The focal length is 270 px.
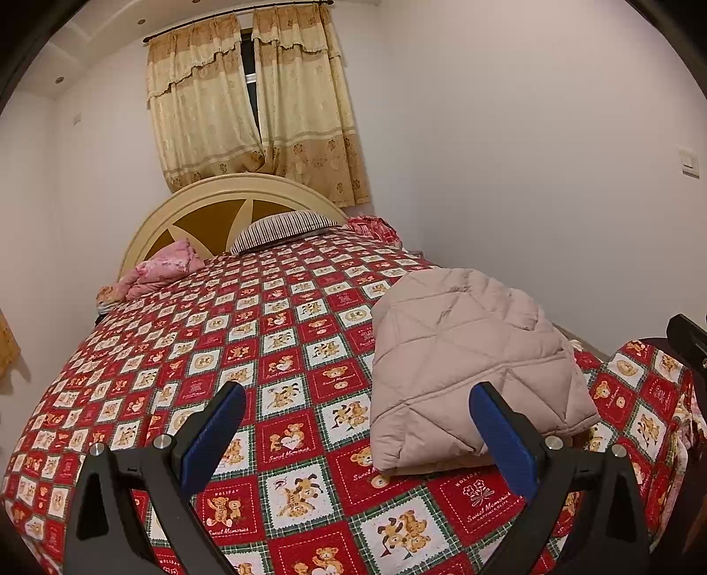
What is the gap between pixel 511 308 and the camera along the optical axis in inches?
12.31

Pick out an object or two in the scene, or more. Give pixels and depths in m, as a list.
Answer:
- beige quilted jacket (460,354): 0.277 m
- striped pillow (283,224): 1.460 m
- rounded headboard (230,199): 1.560 m
- red teddy-bear bedspread (283,354): 0.524 m

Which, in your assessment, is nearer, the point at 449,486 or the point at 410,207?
the point at 449,486

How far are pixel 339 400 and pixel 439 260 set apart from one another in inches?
72.43

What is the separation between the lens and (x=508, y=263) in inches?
54.23

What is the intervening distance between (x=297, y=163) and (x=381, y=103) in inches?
33.39

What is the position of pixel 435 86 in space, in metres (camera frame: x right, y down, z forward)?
(0.514, -1.442, 1.314)

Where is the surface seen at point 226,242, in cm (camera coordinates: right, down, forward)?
(-88.7, -42.5, 165.0)

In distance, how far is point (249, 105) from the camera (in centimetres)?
136.6

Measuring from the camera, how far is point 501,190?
4.051ft

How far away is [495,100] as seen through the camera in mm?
985

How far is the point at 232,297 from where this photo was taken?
33.67 inches

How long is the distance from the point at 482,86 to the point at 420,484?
170.0cm

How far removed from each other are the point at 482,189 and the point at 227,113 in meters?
1.735

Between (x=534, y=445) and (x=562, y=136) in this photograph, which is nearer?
(x=534, y=445)

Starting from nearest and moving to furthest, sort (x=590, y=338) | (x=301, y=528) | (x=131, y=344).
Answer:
(x=301, y=528)
(x=131, y=344)
(x=590, y=338)

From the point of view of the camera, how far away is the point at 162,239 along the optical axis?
4.809ft

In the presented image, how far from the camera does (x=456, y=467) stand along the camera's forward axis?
0.235 metres
